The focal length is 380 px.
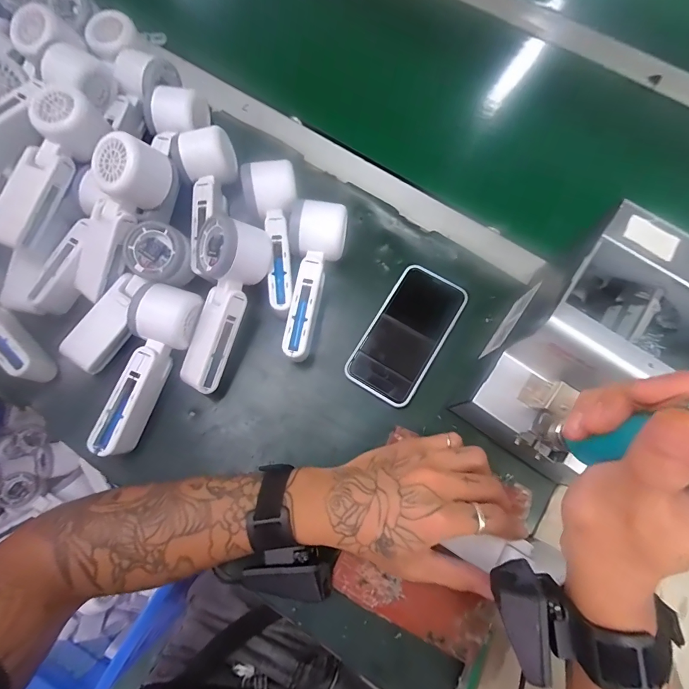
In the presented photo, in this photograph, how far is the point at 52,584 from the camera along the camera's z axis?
282 mm

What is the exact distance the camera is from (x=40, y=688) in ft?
1.892

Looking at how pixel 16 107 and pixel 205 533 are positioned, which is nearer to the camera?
pixel 205 533

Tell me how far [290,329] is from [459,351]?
17.7 centimetres

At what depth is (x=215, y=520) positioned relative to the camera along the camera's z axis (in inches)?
11.84

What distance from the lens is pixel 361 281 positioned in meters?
0.424

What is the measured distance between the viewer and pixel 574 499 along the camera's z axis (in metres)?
0.208

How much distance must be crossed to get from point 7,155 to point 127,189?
16.3cm

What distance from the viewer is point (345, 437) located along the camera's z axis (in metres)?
0.394

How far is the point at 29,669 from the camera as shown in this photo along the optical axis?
10.27 inches

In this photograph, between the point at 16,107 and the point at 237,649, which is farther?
the point at 237,649

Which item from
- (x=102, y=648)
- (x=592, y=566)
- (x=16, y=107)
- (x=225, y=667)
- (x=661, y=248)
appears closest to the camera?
(x=592, y=566)

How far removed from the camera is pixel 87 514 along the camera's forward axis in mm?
309

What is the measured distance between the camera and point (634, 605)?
21.0cm

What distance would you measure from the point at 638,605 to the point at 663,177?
0.546m

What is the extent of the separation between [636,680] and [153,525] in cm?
32.3

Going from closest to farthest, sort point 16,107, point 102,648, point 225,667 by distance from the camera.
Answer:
point 16,107
point 225,667
point 102,648

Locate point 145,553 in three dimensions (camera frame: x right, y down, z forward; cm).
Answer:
(-15.4, 16.2, 29.7)

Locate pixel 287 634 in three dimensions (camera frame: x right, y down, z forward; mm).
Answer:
(-67, 339, 447)

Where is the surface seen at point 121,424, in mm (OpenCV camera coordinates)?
(-203, 72, 347)

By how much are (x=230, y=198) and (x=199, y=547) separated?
1.163ft

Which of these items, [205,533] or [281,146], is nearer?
[205,533]

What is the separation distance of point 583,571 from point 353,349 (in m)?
0.257
